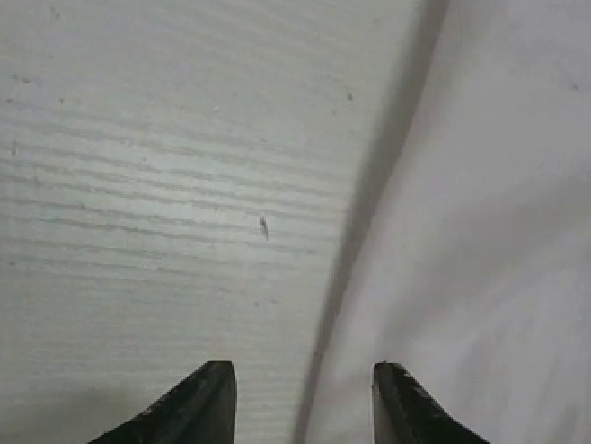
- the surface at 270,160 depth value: 20.1 cm.
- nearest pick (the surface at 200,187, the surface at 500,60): The surface at 200,187.
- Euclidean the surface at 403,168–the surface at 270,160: 4.8 cm.
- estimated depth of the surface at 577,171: 26.4 cm.
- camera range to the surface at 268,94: 20.3 cm.
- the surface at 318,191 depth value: 20.9 cm.
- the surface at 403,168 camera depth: 22.5 cm.
